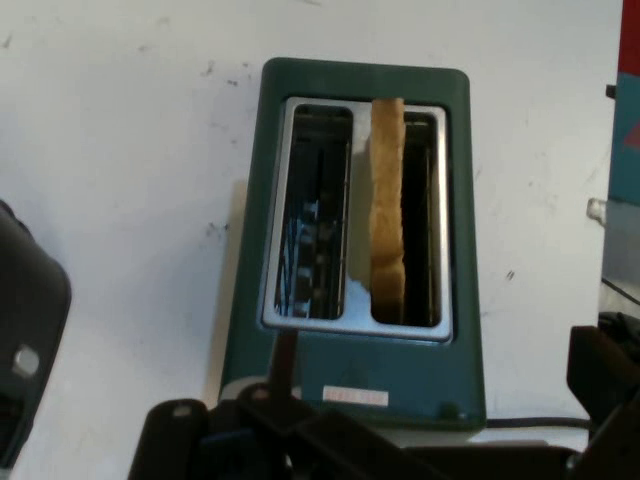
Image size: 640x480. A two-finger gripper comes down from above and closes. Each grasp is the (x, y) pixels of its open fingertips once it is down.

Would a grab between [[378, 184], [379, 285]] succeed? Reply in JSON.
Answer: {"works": false, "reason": "finger_hits_object"}

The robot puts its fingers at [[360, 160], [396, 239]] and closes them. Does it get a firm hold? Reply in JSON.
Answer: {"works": false, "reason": "too_narrow"}

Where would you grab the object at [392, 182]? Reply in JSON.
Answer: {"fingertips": [[343, 199], [417, 200]]}

